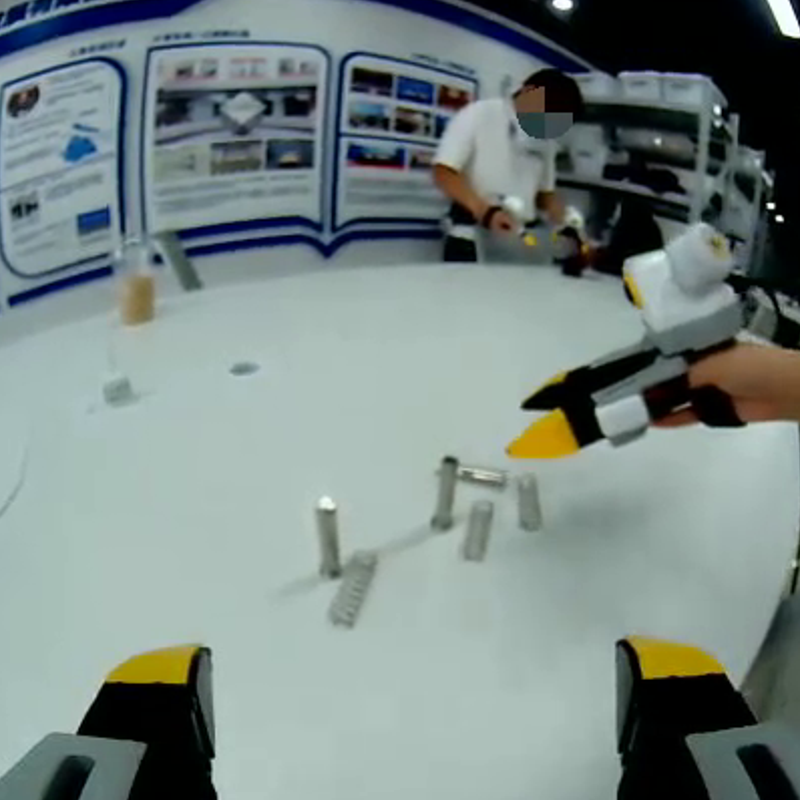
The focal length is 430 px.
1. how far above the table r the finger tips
~107 mm
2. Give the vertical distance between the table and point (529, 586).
~0 mm
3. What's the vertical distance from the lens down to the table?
~220 mm
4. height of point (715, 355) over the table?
~161 mm
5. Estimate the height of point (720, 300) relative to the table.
~196 mm
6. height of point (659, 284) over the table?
~193 mm
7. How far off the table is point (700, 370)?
~148 mm
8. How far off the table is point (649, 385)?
~131 mm
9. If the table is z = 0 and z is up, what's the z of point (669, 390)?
~131 mm
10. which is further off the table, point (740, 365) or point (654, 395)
point (740, 365)
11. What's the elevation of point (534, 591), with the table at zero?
~0 mm
